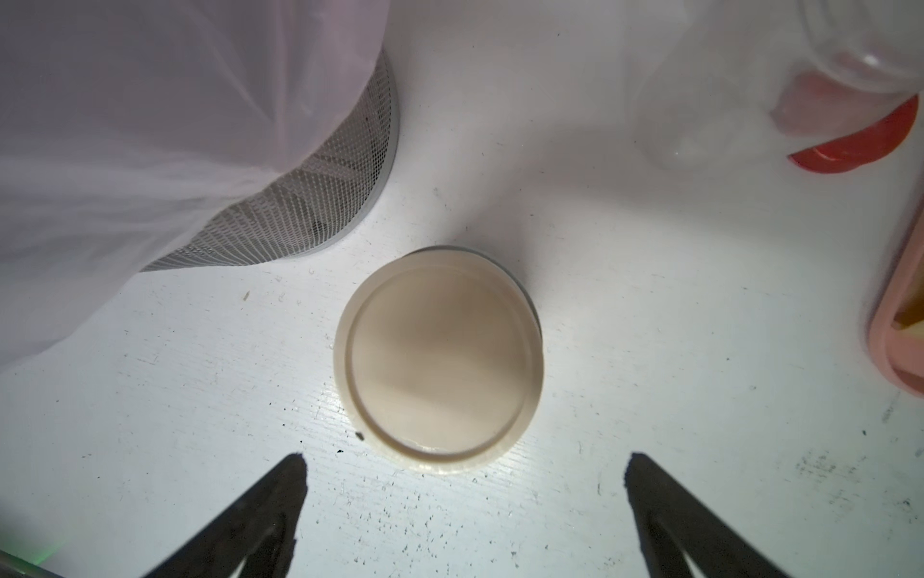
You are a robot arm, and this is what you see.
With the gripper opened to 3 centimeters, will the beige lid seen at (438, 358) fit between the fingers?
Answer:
Nope
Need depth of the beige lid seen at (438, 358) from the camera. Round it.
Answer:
Maybe 12 centimeters.
